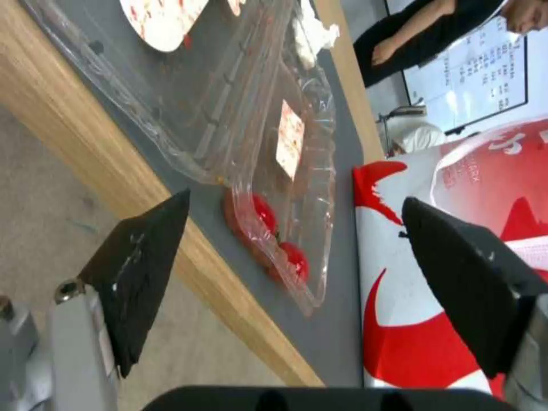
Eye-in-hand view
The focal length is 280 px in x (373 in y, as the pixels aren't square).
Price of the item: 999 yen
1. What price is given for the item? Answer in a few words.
999 yen
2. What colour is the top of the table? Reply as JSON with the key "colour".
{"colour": "grey"}
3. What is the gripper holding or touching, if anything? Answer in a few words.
Nothing that can be seen.
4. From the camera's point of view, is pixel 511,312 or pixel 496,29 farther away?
Looks like pixel 496,29.
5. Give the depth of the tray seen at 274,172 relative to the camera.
22.5 cm or so.
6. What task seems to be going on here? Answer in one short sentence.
The gripper seems to be clearing used food packaging off a table.
